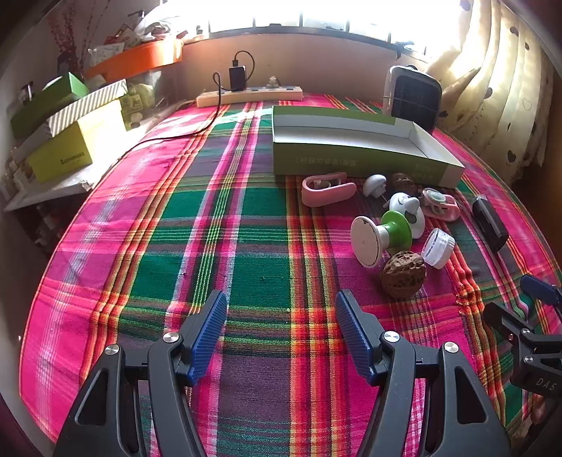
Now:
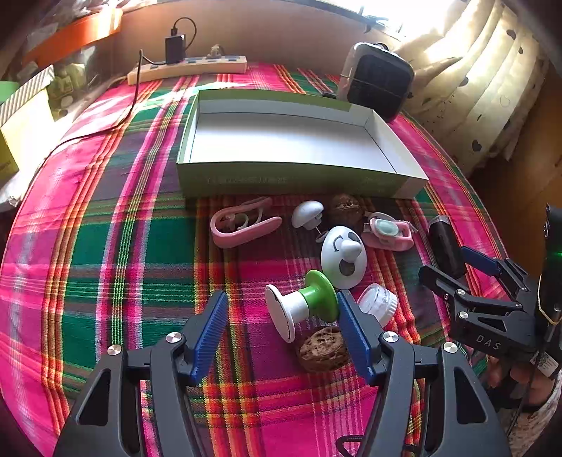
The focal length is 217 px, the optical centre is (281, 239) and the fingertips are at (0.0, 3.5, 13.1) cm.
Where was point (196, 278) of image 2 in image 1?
[289, 225]
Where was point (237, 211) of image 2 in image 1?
[322, 179]
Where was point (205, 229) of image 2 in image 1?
[294, 194]
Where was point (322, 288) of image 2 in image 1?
[398, 223]
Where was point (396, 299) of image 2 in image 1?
[453, 246]
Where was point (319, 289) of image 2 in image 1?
[396, 223]
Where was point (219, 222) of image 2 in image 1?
[308, 184]
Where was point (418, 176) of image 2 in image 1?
[456, 164]
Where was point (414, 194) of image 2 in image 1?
[455, 184]
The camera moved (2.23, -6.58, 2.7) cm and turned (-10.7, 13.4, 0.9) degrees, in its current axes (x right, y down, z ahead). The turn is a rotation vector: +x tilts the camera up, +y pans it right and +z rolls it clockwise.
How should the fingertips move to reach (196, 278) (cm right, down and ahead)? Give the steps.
Match in image 1: (289, 225)
Lens distortion: small
With the camera's turn undone = (289, 225) rotated by (10.7, -13.4, -0.9) degrees = (236, 183)
Disparity in y = 183 - 278 = -95 px
Pixels from centre = 183 - 239 = -56 px
Depth = (focal length * move down - pixels from centre * move ahead) / disparity = (217 * (-6.58) - (-56) * 2.7) / (-95) = (-1427.86 - (-151.2)) / (-95) = -1276.66 / (-95) = 13.4 cm
Right of the camera ≈ -5.6 cm
Down from the camera ≈ 2.7 cm
Offset = (right, down, depth) - fingertips = (-5.6, 2.7, 13.4) - (0.0, 3.5, 13.1) = (-5.6, -0.8, 0.3) cm
If I closed now, would that point be between the fingertips? no
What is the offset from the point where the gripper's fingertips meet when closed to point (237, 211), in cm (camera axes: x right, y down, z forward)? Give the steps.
Match in image 1: (322, 179)
Lens distortion: small
With the camera's turn undone = (322, 179) rotated by (10.7, -13.4, -0.9) degrees = (270, 133)
Disparity in y = 133 - 211 = -78 px
Pixels from centre = 133 - 239 = -106 px
Depth = (focal length * move down - pixels from centre * move ahead) / disparity = (217 * (-6.58) - (-106) * 2.7) / (-78) = (-1427.86 - (-286.2)) / (-78) = -1141.66 / (-78) = 14.6 cm
Right of the camera = (x - centre x) * depth / focal length = (237 - 281) * 14.6 / 217 = -3.0 cm
Down from the camera = (y - centre y) * depth / focal length = (211 - 239) * 14.6 / 217 = -1.9 cm
Offset = (right, down, depth) - fingertips = (-3.0, -1.9, 14.6) - (0.0, 3.5, 13.1) = (-3.0, -5.4, 1.5) cm
If I closed now, would that point be between the fingertips? no
